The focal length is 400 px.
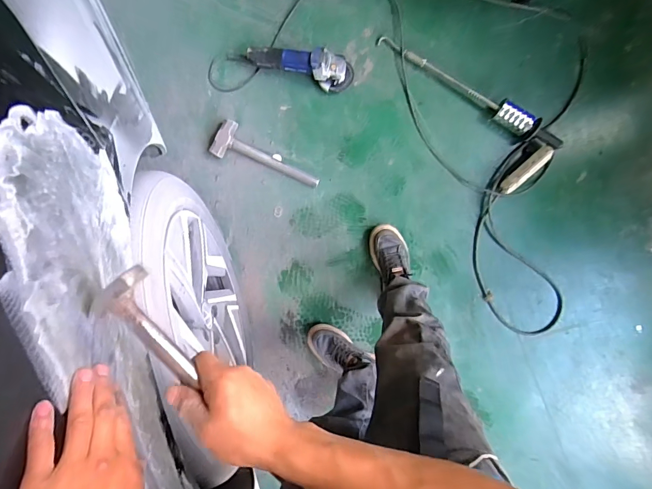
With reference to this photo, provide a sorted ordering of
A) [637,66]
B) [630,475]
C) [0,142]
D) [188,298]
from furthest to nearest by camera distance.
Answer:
[630,475] > [637,66] > [188,298] > [0,142]

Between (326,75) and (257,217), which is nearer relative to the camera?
(326,75)

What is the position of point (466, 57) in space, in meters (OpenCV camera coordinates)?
(0.397, -0.529, 1.120)

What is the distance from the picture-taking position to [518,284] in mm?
1217

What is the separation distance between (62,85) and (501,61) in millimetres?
1085

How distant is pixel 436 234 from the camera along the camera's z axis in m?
1.207

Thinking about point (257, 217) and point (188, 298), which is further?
point (257, 217)

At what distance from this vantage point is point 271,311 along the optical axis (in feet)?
3.965

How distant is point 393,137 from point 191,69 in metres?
0.610

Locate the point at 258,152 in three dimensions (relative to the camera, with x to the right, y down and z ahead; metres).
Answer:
(-0.198, -0.268, 1.160)

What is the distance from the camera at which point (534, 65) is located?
112.1 centimetres

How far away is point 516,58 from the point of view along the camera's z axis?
3.662 feet

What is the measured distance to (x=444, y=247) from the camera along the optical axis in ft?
3.979

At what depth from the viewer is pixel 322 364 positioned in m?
1.223

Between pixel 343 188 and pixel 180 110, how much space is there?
0.518 meters

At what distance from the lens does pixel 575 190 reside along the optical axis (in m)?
1.171

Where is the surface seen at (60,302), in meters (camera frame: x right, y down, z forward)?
(-0.250, 0.054, 0.373)

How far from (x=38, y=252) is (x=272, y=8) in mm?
1024

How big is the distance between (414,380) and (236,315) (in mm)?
620

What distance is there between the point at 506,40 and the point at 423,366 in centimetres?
96.6

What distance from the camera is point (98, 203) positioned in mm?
463

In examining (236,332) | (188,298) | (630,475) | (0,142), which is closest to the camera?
(0,142)

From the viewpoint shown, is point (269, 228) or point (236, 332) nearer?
point (236, 332)
